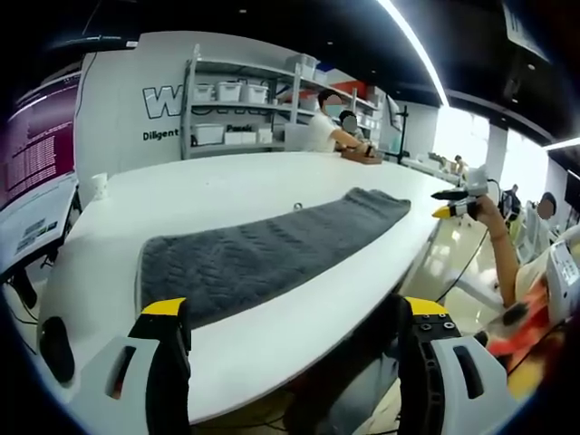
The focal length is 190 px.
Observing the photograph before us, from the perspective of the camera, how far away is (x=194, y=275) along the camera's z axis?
0.229 metres

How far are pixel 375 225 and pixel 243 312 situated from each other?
34.7 centimetres

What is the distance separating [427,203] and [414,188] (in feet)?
0.792

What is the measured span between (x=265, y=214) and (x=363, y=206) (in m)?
0.275

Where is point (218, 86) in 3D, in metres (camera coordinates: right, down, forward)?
(-0.889, -1.548, 1.759)

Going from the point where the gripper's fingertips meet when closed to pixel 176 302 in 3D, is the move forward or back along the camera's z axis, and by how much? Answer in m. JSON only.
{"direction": "back", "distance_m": 0.029}

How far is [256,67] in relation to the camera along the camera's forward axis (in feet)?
6.362

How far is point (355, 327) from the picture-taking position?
0.189m

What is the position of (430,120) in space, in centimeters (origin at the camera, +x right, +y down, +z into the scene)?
(415.9, -298.1, 422.0)

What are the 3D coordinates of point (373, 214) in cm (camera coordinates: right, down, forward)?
(20.9, -0.8, 47.5)

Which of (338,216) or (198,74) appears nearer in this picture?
(338,216)

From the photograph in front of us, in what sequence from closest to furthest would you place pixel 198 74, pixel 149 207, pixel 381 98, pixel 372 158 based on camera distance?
pixel 149 207, pixel 372 158, pixel 198 74, pixel 381 98

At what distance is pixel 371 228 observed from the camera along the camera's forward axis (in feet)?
1.322

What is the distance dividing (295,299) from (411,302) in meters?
0.160

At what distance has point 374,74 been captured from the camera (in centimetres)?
346.5

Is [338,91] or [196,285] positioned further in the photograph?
[338,91]

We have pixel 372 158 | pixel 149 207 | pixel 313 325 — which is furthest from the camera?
pixel 372 158

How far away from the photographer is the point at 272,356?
15.1 centimetres

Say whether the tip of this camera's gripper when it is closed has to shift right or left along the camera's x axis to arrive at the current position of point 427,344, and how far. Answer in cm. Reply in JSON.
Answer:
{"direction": "right", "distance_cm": 6.3}

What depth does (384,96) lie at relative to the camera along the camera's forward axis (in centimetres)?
433.9

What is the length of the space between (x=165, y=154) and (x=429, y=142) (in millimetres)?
6525

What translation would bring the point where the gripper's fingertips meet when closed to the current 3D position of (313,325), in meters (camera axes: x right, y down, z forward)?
(0.024, 0.070, 0.066)

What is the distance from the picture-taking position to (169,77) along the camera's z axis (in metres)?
1.660

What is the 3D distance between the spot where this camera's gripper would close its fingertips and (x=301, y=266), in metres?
0.153

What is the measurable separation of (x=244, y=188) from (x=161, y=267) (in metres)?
0.399

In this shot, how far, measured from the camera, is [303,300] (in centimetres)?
22.4

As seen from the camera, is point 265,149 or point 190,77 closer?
point 190,77
